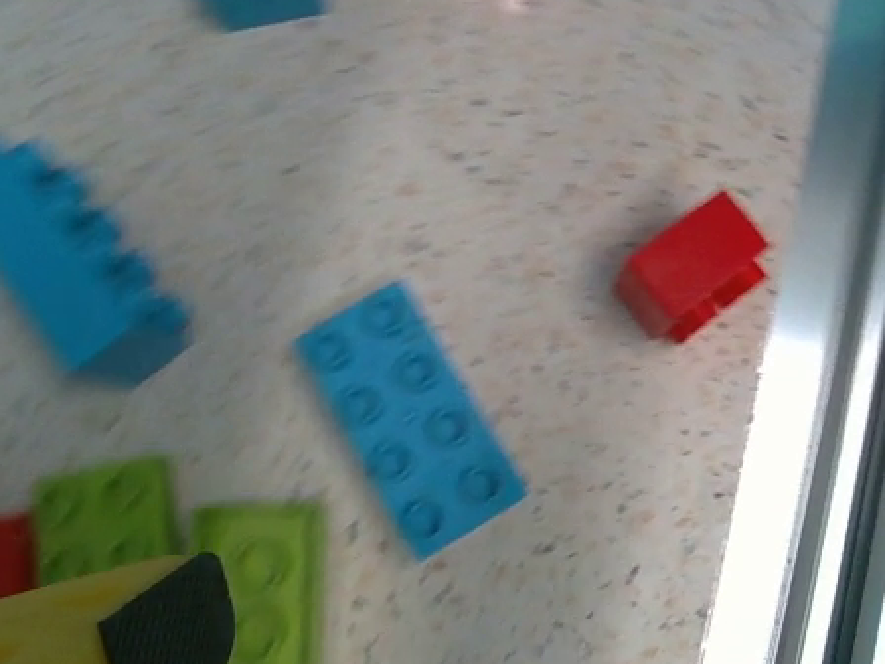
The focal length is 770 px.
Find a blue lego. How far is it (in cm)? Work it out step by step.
Location: (411, 417)
Edge pixels: (344, 310), (475, 529)
Size in pixels = sqrt((475 - 344)**2 + (529 - 310)**2) = 255 px
True size ~ 6.5 cm
Distance = focal length * true size / size in pixels = 770 * 6.5 / 255 = 19.6 cm
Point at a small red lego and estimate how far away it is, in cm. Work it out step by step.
Location: (692, 263)
Edge pixels: (632, 317), (753, 224)
Size in pixels = sqrt((753 - 632)**2 + (317 - 224)**2) = 153 px
True size ~ 4.0 cm
Distance = focal length * true size / size in pixels = 770 * 4.0 / 153 = 20.1 cm
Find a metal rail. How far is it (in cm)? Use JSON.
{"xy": [870, 238], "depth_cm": 22.4}
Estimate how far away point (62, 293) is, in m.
0.181
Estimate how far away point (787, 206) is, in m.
0.222
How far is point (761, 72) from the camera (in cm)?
23.0
